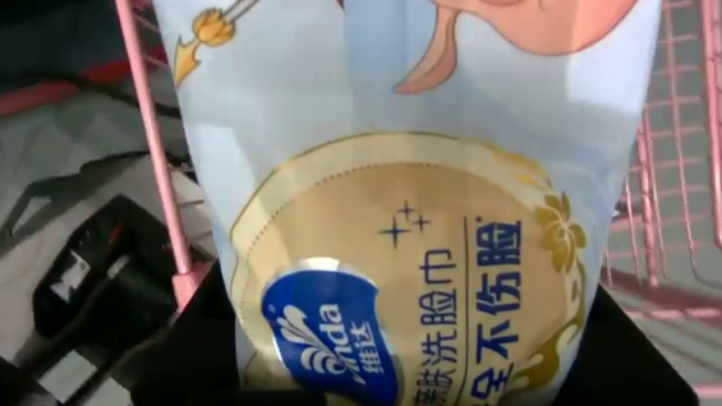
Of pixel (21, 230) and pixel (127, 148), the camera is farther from pixel (127, 148).
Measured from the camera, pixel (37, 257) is 78.3 cm away.
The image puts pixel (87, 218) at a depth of 78.0 cm.
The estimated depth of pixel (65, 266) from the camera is 81.8 cm.
